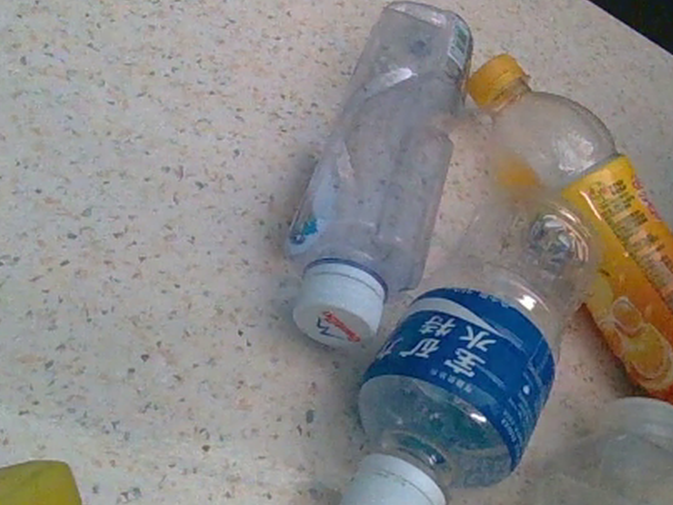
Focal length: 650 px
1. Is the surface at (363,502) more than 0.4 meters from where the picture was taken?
no
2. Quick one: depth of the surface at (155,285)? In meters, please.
0.25
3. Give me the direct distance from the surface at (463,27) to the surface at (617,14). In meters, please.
0.28
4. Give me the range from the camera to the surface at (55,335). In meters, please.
0.22
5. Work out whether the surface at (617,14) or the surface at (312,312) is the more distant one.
surface at (617,14)
